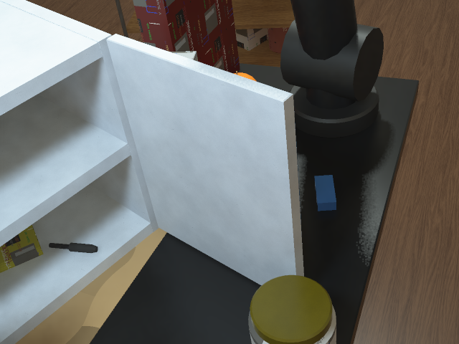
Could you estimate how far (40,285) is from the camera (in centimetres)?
75.4

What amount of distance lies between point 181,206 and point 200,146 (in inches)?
5.07

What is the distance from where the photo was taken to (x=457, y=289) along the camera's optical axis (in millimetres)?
1476

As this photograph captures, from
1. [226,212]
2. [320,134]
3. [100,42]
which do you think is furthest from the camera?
[320,134]

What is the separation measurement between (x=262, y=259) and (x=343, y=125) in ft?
1.00

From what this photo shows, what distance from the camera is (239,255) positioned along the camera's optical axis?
72.3 centimetres

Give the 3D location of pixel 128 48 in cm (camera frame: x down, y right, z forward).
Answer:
(-12.5, -10.2, 62.3)

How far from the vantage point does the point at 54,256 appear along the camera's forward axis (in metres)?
0.79

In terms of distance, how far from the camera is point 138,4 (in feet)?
2.83

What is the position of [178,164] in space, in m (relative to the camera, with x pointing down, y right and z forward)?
(-0.008, -0.057, 0.693)

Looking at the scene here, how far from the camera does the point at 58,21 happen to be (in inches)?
26.92

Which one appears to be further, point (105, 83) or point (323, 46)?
point (323, 46)

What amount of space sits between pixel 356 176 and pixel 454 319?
0.73 metres

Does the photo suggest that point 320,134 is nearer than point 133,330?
No

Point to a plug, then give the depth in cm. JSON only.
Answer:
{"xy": [75, 247], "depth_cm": 78.2}

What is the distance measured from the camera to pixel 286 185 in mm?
584

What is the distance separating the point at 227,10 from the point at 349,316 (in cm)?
55.8

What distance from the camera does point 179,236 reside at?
0.80 m
